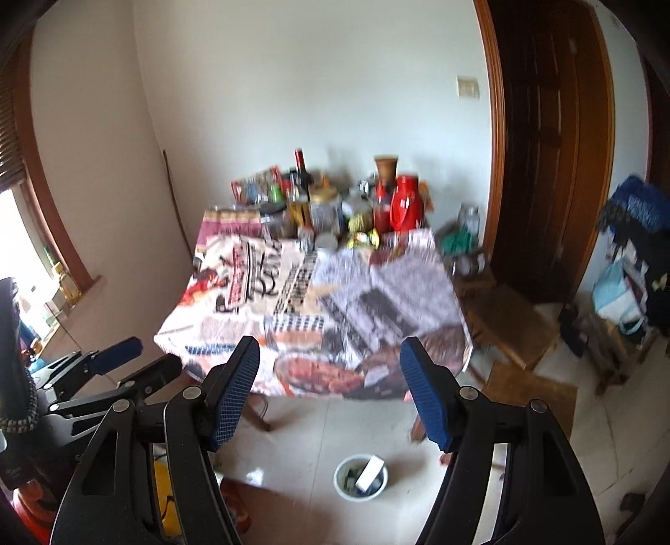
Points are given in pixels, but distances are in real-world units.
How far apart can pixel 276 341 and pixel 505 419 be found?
484 mm

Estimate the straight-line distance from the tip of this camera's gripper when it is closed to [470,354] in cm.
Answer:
39.9

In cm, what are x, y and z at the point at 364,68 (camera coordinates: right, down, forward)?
(13.3, -74.6, 68.7)

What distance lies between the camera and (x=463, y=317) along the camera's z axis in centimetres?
46.8

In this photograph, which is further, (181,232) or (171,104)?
(181,232)

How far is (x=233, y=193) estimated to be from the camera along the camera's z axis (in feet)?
3.348

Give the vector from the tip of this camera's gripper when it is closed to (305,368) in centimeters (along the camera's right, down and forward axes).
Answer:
(-4.5, 14.6, 36.5)

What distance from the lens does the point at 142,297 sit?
90.6cm

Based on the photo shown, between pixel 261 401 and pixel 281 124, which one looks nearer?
pixel 281 124

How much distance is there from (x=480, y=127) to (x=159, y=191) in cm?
141.4

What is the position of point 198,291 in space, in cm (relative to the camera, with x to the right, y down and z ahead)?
(-37.6, 4.2, 68.3)

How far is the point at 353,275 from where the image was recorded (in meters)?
0.641

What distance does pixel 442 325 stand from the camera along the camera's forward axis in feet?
1.520

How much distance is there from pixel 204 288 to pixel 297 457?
76.3 centimetres

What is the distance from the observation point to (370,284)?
23.77 inches

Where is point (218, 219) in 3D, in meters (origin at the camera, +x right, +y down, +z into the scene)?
(-0.387, -0.204, 0.838)

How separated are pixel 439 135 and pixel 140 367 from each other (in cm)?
152.4

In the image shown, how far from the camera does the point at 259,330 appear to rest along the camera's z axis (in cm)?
54.3

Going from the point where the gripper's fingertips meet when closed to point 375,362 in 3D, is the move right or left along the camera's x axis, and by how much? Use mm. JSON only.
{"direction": "right", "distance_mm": 88}

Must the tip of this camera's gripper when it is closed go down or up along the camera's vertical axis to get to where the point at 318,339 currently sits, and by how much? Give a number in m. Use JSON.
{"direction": "down", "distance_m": 0.086}

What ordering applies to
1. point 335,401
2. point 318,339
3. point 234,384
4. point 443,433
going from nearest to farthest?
point 443,433 < point 234,384 < point 318,339 < point 335,401

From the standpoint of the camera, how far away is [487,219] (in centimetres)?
96.2

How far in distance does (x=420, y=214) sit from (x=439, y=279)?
0.218 meters

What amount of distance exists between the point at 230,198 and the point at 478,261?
1.083 meters

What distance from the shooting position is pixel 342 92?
0.759m

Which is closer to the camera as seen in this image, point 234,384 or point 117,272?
point 234,384

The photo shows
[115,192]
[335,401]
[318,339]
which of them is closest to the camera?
[318,339]
